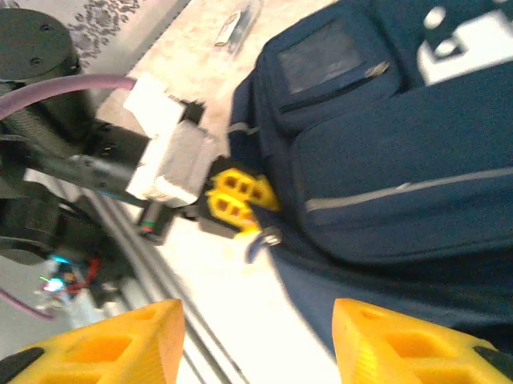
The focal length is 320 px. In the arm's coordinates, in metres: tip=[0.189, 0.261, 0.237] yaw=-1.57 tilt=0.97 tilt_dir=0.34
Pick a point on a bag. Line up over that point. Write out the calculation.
Bag: at (385, 160)
Where the gripper would land: (368, 334)
Gap right in the image: about 0.043 m
Gap up in the image: about 0.112 m
Image right, in the arm's axes = (cos(yaw), sin(yaw)) = (cos(-1.57), sin(-1.57)) = (0.001, -1.000)
Image up, in the arm's axes = (-sin(yaw), cos(yaw)) = (1.000, 0.001)
Move = gap right * image right + gap up * image up = 0.043 * (0.001, -1.000) + 0.112 * (1.000, 0.001) = (0.112, -0.043) m
Goal = tip + move = (0.189, 0.261) + (0.112, -0.043) = (0.301, 0.218) m
Distance to move = sqrt(0.112^2 + (-0.043)^2) = 0.120 m
Lined up before moving (within 0.02 m)? 0.120 >= 0.02, so no
